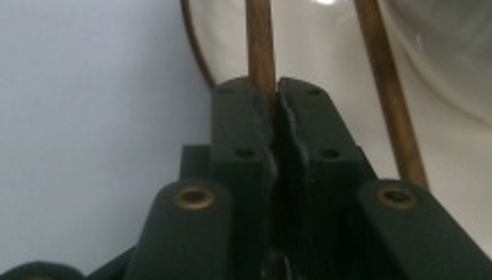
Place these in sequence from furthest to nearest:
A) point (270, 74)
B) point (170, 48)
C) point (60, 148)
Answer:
point (170, 48)
point (60, 148)
point (270, 74)

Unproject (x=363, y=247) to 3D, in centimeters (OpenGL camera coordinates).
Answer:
(1.6, -1.5, -7.1)

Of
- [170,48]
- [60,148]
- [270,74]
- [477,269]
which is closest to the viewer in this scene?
[477,269]

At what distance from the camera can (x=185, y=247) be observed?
0.203 ft

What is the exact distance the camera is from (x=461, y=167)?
16.1cm

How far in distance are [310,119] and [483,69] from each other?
60 millimetres

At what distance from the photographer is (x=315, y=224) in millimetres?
77

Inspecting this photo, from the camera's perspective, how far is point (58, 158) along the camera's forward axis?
0.445 feet

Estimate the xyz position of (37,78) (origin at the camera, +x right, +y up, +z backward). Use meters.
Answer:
(-0.063, 0.019, -0.145)

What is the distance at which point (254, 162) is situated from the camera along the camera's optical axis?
77 mm

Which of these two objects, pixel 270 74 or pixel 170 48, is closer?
pixel 270 74

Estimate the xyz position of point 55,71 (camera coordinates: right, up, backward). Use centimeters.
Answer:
(-5.9, 2.1, -14.8)

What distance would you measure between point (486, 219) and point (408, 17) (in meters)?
0.066

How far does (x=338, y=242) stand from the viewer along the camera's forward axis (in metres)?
0.078

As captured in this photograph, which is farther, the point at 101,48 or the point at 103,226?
the point at 101,48

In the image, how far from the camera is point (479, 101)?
13.5 cm

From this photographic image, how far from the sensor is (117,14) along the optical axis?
16.3 cm

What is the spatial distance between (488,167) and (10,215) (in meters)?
0.143

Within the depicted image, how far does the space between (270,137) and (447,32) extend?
61mm

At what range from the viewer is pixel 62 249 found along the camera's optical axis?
126 millimetres

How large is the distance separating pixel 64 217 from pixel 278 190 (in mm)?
67

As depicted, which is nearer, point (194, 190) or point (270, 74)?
point (194, 190)
